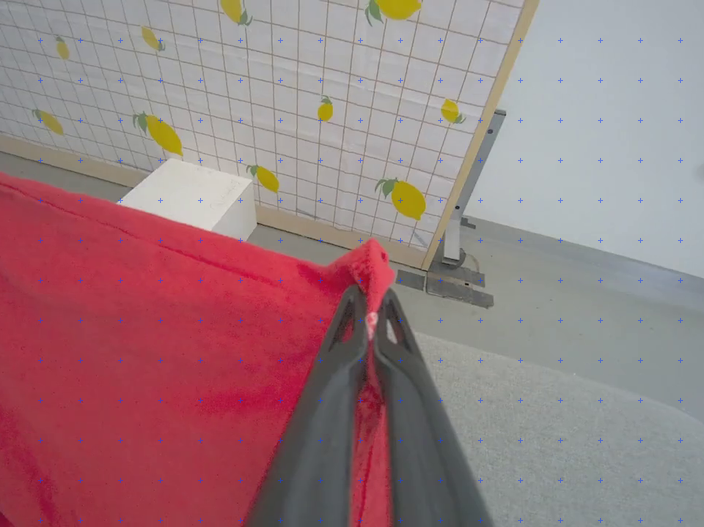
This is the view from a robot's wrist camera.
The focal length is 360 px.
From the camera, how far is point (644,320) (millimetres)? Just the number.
915

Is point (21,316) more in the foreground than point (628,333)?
yes

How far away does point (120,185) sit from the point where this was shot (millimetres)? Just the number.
1018

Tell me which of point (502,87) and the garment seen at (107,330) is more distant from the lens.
point (502,87)

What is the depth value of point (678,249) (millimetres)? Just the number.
899

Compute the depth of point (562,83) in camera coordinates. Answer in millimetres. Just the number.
715

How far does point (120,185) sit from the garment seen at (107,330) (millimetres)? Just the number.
1045

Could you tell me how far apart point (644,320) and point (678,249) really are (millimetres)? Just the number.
202

